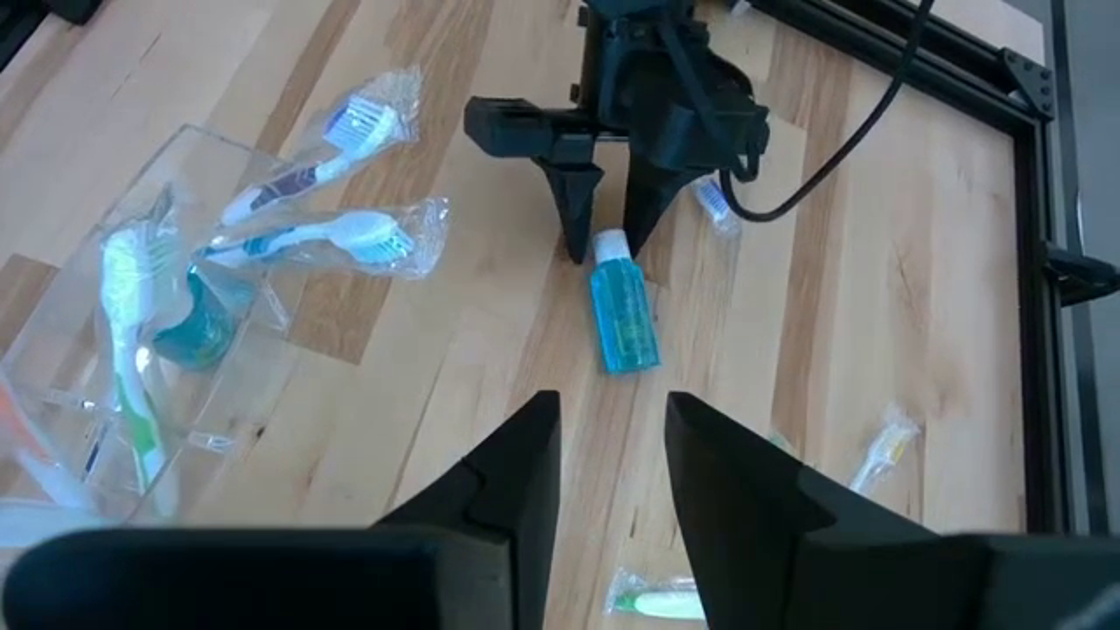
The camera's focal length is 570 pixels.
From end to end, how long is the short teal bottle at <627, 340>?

89 millimetres

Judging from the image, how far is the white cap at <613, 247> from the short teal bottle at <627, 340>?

60 millimetres

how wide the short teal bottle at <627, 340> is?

34 millimetres

